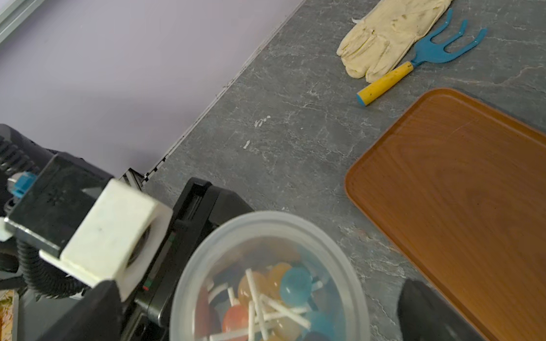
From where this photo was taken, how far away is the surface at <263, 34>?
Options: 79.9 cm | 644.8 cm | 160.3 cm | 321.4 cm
79.9 cm
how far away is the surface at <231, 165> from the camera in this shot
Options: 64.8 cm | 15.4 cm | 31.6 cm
64.8 cm
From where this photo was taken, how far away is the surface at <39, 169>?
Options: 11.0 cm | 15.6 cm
15.6 cm
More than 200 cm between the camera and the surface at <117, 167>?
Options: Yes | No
No
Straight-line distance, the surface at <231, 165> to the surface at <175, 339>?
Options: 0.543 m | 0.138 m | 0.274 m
0.543 m
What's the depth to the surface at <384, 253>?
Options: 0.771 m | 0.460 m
0.460 m
